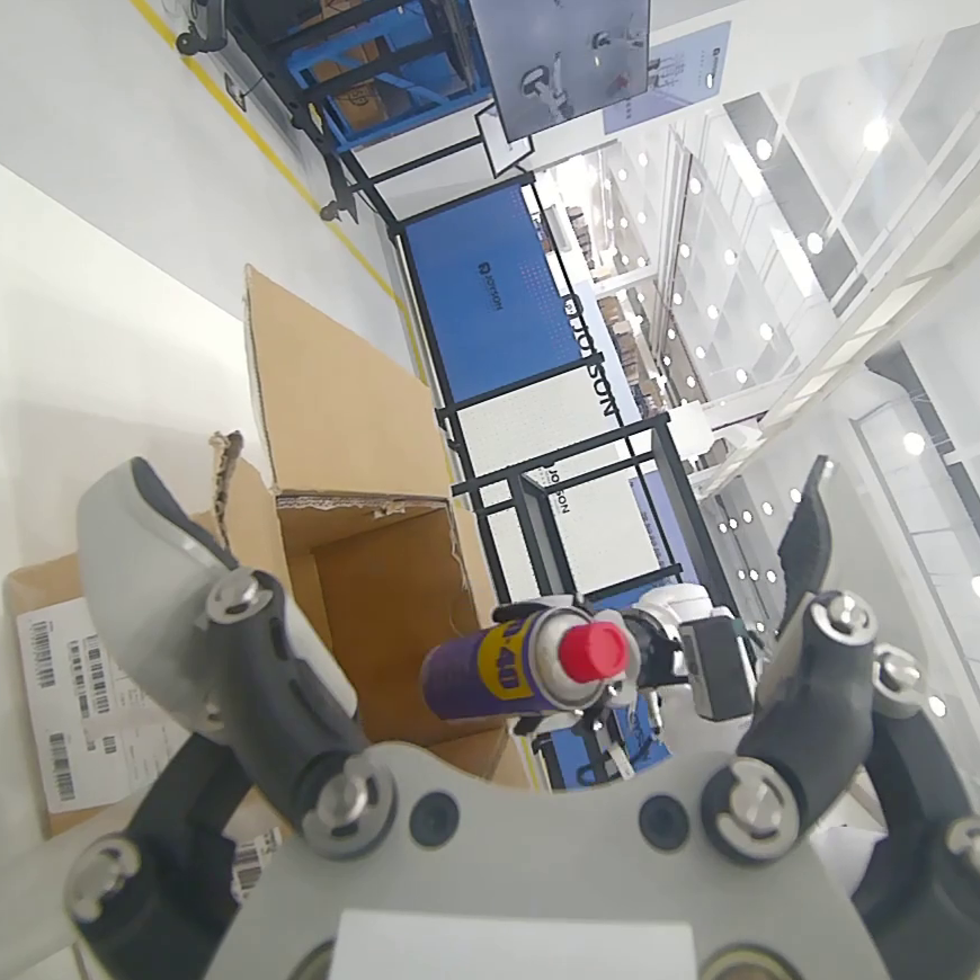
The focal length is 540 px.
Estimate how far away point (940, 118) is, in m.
4.128
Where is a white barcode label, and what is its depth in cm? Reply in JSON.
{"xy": [91, 763], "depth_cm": 23.3}
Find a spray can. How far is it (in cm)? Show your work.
Location: (552, 659)
Endpoints: (520, 619), (529, 712)
Size in the image = √((529 − 520)² + (712 − 619)²) = 93 px
Real size ≈ 5.6 cm
Depth = focal length × real size / size in the image = 540 × 5.6 / 93 = 32.5 cm
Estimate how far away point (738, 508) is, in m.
5.673
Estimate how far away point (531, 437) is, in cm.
344.6
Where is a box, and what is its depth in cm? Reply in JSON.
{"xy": [407, 593], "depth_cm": 54.4}
